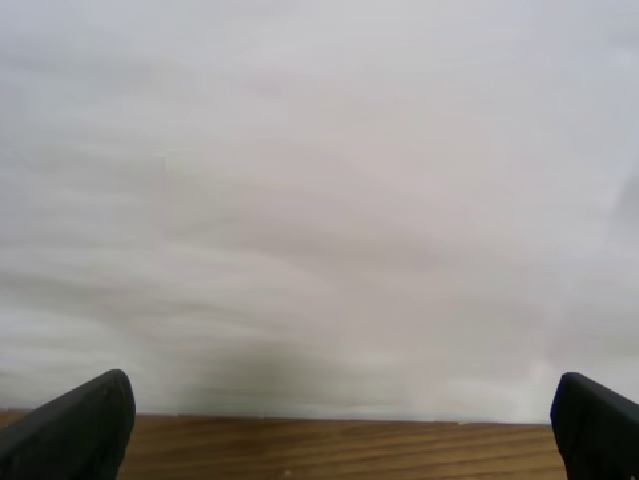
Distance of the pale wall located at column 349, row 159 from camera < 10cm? No
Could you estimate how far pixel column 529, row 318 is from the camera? Pixel column 529, row 318 sits about 23.6cm away.
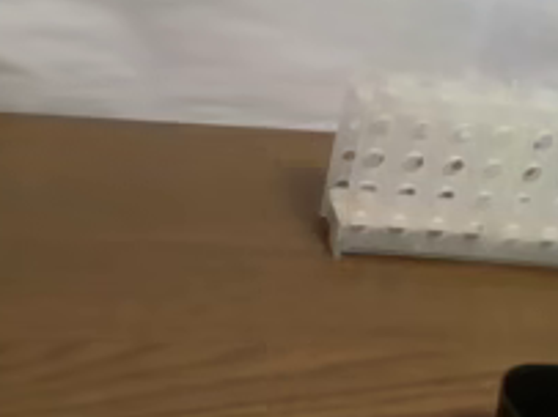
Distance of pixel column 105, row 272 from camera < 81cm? Yes
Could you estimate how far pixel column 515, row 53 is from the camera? Pixel column 515, row 53 sits about 66.2cm away.
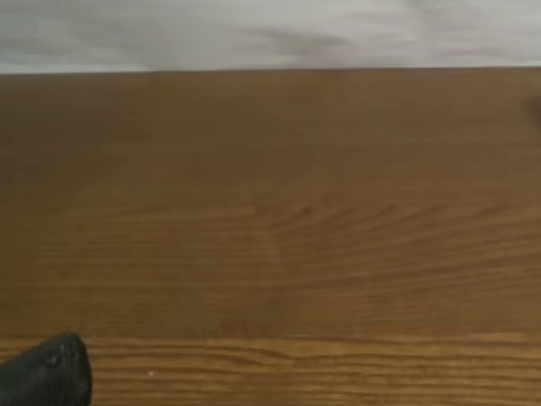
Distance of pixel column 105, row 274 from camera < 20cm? No
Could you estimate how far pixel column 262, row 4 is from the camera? Pixel column 262, row 4 sits about 59.4cm away.
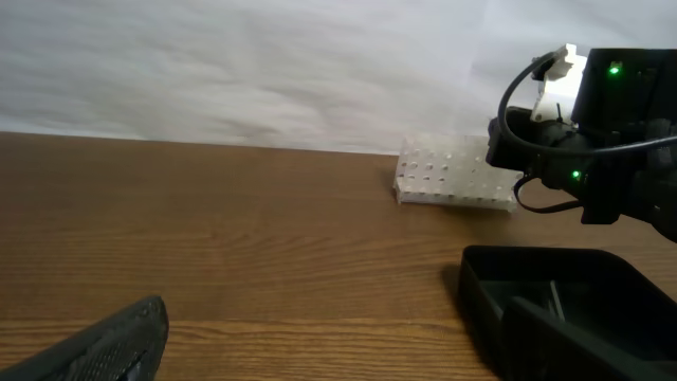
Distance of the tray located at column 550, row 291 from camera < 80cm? Yes
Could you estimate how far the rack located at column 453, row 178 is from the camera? The rack located at column 453, row 178 sits about 48.7cm away.
